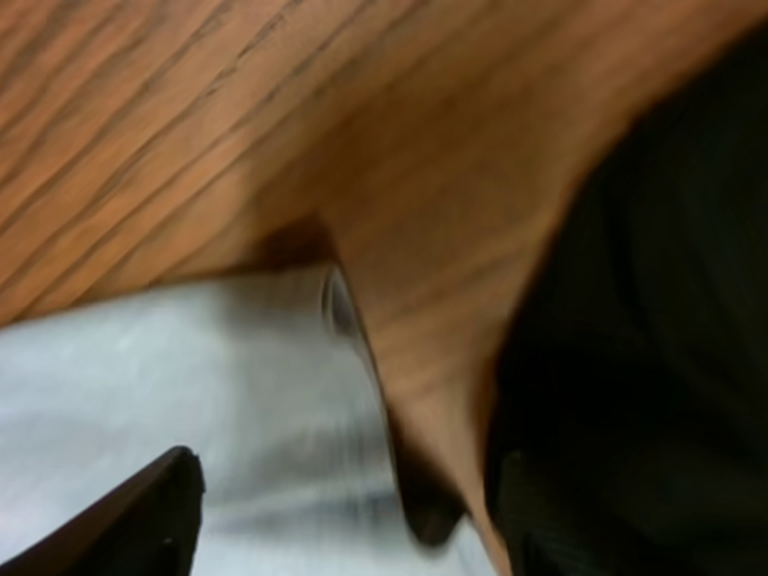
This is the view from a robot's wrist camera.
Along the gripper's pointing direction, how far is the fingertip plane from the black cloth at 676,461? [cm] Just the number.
5.5
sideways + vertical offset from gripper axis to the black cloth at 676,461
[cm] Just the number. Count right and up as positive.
[+10.4, -4.8]
